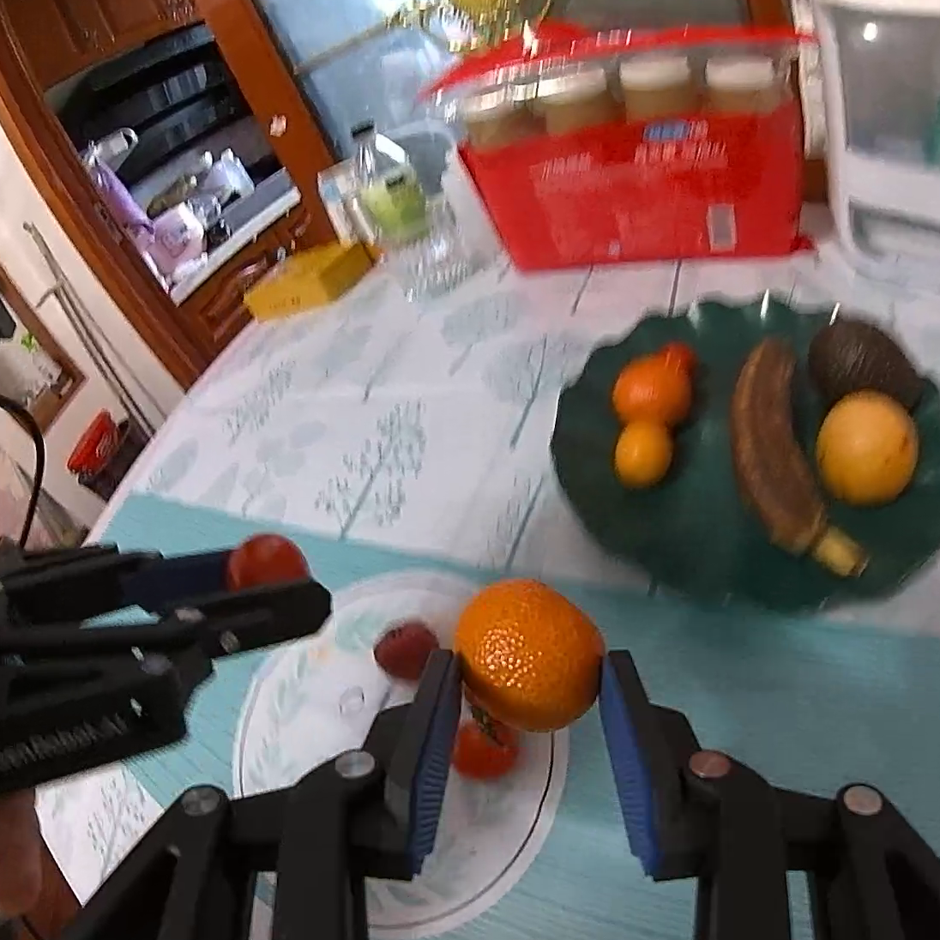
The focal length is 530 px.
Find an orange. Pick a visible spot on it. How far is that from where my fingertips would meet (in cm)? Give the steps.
Where the fingertips would meet: pixel (533, 671), depth ≈ 12.9 cm
Orange: pixel (529, 651), depth ≈ 11.5 cm
Forward = object depth − fingertip depth = 11.5 − 12.9 = -1.4 cm
Right of the fingertips ≈ -0.1 cm
Down from the fingertips ≈ -0.9 cm
Total distance = √(forward² + right² + down²) = √((-1.4)² + (-0.1)² + (-0.9)²) = 1.7 cm
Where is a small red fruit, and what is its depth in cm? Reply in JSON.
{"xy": [406, 647], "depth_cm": 24.2}
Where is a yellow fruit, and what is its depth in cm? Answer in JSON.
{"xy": [868, 438], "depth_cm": 20.8}
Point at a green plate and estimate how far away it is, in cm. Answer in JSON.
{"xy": [691, 531], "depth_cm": 25.6}
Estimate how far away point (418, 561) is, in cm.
30.6
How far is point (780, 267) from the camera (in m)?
0.381
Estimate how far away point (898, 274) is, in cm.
33.1
